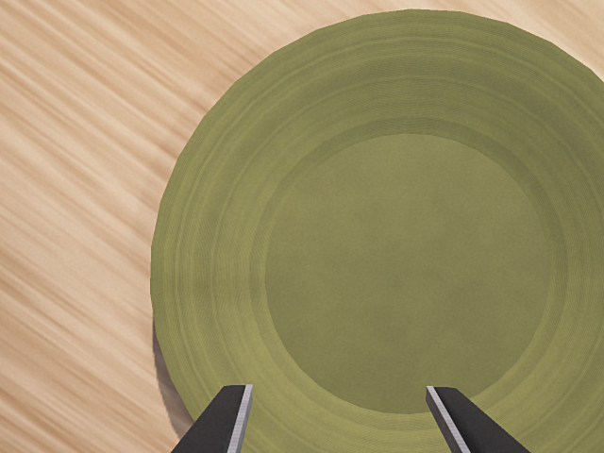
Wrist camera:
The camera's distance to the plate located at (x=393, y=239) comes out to 22.0 cm.
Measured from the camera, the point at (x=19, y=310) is 22.9 cm away.
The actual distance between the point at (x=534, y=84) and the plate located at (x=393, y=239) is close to 9.7 cm.
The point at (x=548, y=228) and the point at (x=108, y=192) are 22.5 cm apart.
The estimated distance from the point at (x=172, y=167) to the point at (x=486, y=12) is 17.6 cm.
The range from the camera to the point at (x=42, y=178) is 22.3 cm.
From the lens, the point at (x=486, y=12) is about 21.4 cm away.
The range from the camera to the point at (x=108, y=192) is 22.3 cm.
